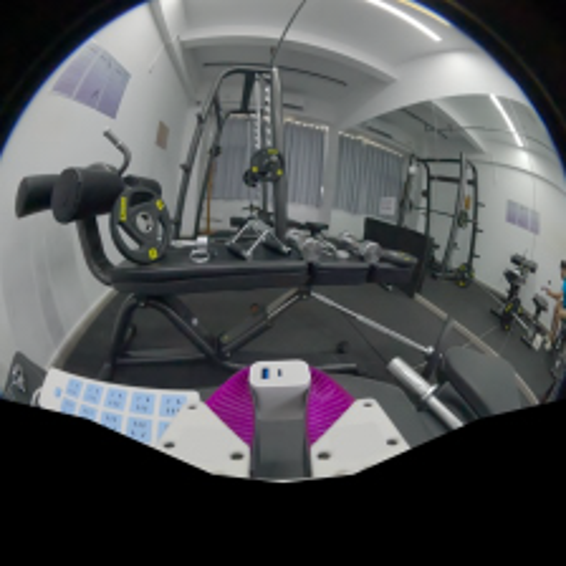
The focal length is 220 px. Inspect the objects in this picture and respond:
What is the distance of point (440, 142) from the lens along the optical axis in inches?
129.95

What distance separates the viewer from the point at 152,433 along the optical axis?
172 mm

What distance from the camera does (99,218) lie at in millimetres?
1124

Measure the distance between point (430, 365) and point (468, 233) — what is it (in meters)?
4.092

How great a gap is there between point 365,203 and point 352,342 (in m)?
4.174

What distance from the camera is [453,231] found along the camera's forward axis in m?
2.718

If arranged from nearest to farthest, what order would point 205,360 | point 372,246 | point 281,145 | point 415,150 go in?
point 372,246 < point 205,360 < point 281,145 < point 415,150

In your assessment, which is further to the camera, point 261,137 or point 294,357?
point 261,137

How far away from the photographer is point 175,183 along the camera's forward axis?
304.2cm

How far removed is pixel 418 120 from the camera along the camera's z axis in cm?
314.5

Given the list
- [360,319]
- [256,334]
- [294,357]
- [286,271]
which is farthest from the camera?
[360,319]

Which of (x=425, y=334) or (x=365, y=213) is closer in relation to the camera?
(x=425, y=334)

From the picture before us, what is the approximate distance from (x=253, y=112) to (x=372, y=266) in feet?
10.670

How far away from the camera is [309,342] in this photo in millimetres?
1326

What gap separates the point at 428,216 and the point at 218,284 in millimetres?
5203

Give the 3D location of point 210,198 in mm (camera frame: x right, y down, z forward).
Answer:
(-1376, -1595, 3845)

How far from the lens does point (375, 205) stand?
4681mm

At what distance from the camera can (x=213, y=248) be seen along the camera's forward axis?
0.762m

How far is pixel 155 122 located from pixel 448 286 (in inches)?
173.37

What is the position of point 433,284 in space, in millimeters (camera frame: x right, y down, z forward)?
(2143, 30, 2630)

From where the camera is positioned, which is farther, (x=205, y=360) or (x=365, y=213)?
(x=365, y=213)

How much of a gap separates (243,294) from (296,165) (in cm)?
331.4

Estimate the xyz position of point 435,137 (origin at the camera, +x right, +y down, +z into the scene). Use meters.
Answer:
(3.593, -3.402, 3.310)
